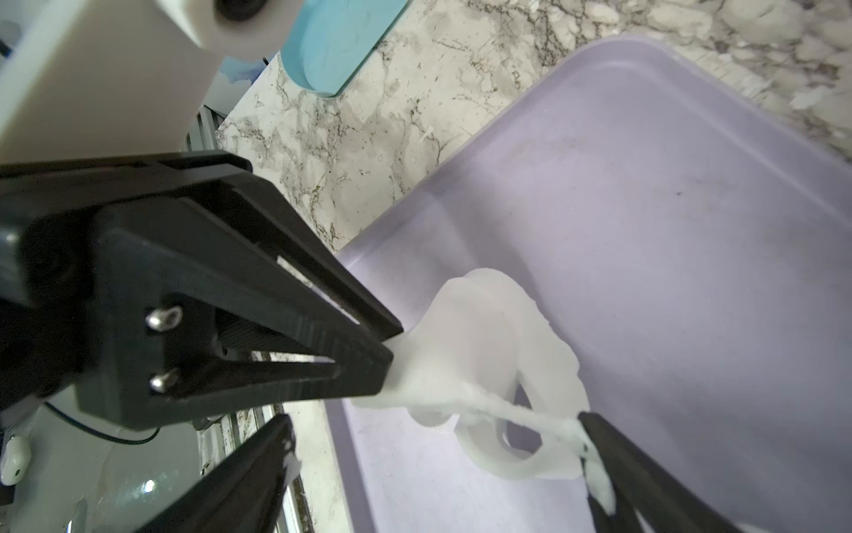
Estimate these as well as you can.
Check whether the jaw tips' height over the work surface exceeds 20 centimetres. No.
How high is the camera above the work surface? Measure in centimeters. Approximately 17.2 centimetres.
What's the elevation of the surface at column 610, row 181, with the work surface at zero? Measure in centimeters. Approximately 0.0 centimetres.
